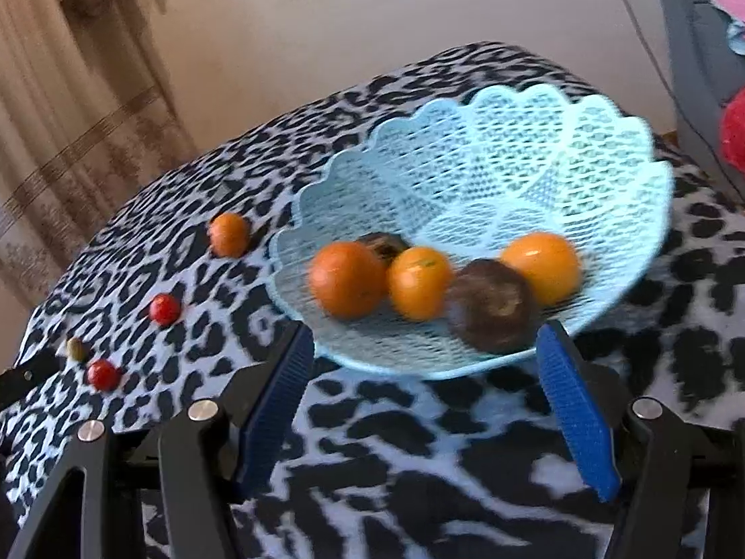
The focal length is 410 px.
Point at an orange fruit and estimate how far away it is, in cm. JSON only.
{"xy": [543, 257], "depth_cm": 18.3}
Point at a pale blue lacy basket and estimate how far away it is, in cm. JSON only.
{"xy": [457, 179], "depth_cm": 29.5}
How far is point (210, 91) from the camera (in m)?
1.23
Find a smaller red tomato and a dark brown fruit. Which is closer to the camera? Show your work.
Smaller red tomato: at (166, 309), depth ≈ 29.7 cm
Dark brown fruit: at (491, 306), depth ≈ 16.2 cm
Compare the depths: 16.2 < 29.7
Answer: dark brown fruit
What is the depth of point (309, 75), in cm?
122.4
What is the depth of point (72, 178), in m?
0.72
